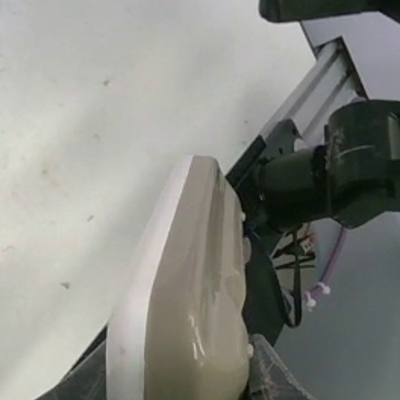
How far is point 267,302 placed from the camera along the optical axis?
555 mm

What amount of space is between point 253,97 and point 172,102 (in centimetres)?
12.7

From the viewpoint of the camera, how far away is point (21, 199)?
1.258ft

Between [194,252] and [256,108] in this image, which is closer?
[194,252]

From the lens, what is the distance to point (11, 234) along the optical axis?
371 millimetres

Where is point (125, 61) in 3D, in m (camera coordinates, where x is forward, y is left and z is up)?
(0.488, 0.054, 0.099)

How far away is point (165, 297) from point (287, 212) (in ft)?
1.51

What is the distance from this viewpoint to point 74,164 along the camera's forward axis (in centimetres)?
42.2

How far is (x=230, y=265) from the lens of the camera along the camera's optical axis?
5.22 inches

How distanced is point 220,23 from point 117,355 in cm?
54.3

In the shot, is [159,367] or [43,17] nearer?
[159,367]

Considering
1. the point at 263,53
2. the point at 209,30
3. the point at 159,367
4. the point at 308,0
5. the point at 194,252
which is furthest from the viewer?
the point at 263,53

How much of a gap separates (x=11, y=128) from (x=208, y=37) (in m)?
0.25

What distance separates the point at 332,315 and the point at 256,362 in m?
0.56

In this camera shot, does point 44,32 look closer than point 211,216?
No

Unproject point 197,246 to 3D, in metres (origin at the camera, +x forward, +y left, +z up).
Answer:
(0.119, 0.000, -0.009)

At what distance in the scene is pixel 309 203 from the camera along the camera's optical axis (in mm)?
541

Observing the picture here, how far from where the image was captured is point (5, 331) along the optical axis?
0.35 metres

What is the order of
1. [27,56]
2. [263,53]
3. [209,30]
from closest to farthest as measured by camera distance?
[27,56] < [209,30] < [263,53]

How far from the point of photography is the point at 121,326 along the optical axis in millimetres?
97

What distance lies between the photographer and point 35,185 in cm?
39.3

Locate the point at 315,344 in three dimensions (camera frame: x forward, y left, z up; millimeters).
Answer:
(612, -110, -138)

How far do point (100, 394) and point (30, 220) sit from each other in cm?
29.7
